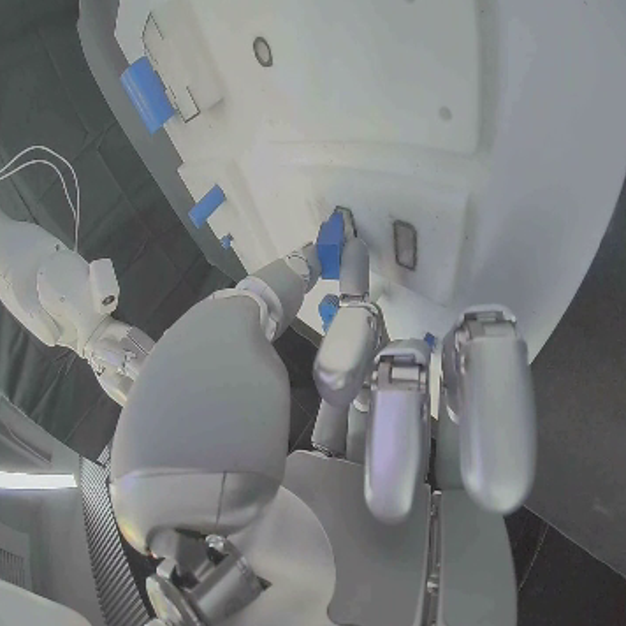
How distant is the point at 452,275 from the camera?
0.100 m

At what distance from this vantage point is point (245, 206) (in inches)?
8.19

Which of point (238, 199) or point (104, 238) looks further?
point (104, 238)

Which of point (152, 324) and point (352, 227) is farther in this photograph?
point (152, 324)

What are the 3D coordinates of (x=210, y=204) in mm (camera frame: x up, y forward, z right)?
(83, 206, -97)

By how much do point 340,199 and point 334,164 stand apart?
0.051ft

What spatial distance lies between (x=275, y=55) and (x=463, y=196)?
0.094 meters

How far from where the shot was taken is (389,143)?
0.081m

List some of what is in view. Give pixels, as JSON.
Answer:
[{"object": "board", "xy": [459, 36]}]

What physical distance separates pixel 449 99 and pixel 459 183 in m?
0.029

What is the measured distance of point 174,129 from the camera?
0.733ft

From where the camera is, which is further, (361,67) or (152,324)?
(152,324)

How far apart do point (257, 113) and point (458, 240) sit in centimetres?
12.7

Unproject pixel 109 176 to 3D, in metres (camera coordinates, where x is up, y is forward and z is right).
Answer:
(0.427, 0.661, -0.774)

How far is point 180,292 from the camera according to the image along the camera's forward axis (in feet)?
3.245

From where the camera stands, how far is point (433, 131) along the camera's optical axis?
6.6 cm

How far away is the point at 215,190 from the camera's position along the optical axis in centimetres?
20.7

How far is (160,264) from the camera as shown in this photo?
35.21 inches
